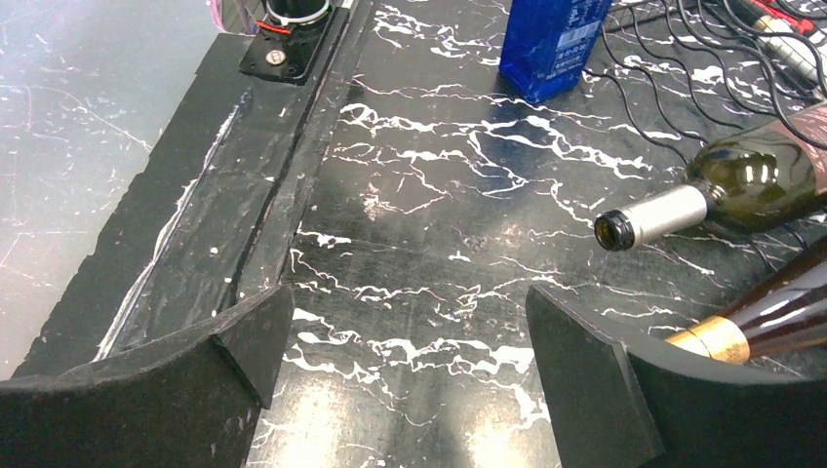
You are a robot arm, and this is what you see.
Question: After swapping the positions of the blue bottle located at [552, 31] and the dark green wine bottle located at [753, 184] in an editor, which side of the dark green wine bottle located at [753, 184] is the blue bottle located at [552, 31] on, left or right?
A: right
B: left
Answer: A

Question: Which of the blue bottle located at [552, 31] or the dark green wine bottle located at [753, 184] would a right-to-left scan of the image pass over second?
A: the blue bottle
B: the dark green wine bottle
Answer: A

